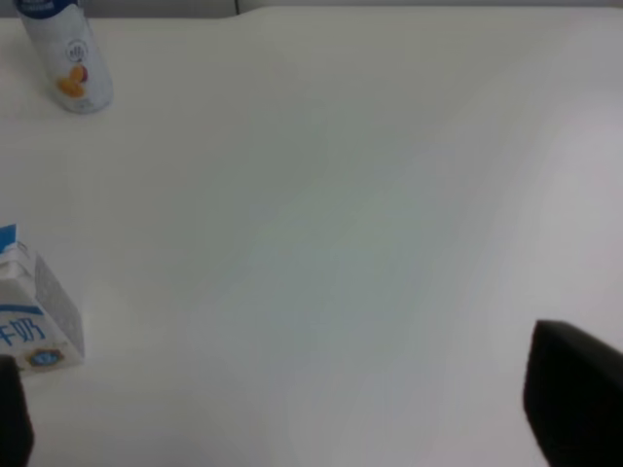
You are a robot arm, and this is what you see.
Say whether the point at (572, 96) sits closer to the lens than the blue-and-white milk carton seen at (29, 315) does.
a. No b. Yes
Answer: a.
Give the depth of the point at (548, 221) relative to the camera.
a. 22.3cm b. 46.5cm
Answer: b.
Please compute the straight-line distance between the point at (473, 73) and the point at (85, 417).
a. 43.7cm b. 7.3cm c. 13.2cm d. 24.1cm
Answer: a.
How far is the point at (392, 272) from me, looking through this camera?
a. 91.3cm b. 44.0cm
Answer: b.
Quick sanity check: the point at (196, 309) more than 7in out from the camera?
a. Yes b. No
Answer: a.
